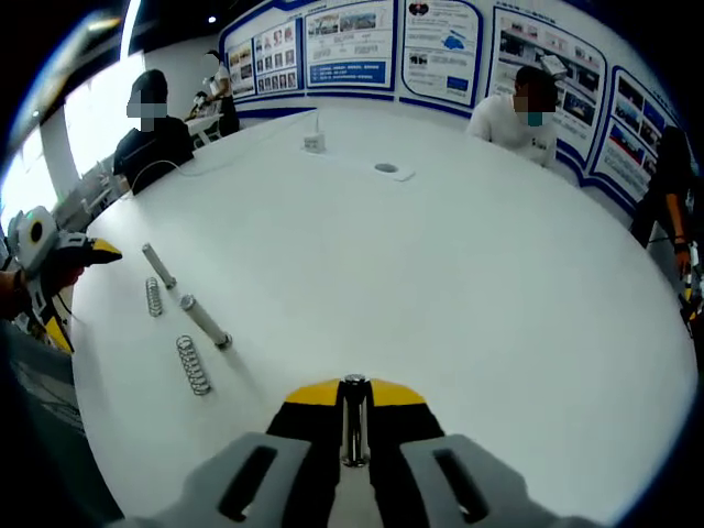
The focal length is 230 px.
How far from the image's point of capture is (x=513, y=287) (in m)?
0.21

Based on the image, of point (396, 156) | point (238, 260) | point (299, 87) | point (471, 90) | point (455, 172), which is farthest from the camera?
point (299, 87)

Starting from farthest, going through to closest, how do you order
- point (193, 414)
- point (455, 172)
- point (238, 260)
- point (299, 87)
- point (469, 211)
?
point (299, 87) > point (455, 172) > point (469, 211) > point (238, 260) > point (193, 414)

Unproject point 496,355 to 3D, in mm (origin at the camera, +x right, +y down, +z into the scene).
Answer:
(117, 71, 158)

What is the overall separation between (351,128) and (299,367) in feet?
2.20

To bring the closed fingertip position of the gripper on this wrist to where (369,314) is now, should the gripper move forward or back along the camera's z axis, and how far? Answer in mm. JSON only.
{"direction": "forward", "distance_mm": 63}

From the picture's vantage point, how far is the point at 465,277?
215mm

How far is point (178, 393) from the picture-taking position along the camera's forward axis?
12.7cm

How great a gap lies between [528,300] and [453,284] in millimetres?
92

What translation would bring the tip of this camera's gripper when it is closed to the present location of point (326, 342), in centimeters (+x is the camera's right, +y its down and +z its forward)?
(-2.7, -0.7, 4.4)

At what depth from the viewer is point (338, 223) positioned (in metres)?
0.27

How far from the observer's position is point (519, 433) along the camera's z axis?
0.11 metres

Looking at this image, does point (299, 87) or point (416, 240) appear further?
point (299, 87)

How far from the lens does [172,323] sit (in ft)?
0.56

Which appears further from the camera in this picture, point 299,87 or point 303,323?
point 299,87

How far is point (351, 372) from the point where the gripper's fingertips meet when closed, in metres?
0.03

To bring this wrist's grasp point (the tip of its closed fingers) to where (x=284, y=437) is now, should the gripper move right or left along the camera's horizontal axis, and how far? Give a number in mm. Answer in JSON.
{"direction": "left", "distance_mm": 27}

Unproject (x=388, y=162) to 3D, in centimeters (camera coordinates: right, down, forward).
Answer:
(6.3, -20.9, 40.8)

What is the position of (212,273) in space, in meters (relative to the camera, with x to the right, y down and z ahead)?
(-0.153, 0.002, 0.214)

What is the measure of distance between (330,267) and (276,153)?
1.247 ft

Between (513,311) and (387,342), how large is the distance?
0.13 metres

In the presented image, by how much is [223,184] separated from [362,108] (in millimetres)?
2263

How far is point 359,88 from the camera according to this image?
182.3 cm

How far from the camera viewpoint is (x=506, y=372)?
0.15m

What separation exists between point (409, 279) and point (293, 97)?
3251mm

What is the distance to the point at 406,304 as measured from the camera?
194 millimetres

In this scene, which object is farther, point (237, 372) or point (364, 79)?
point (364, 79)
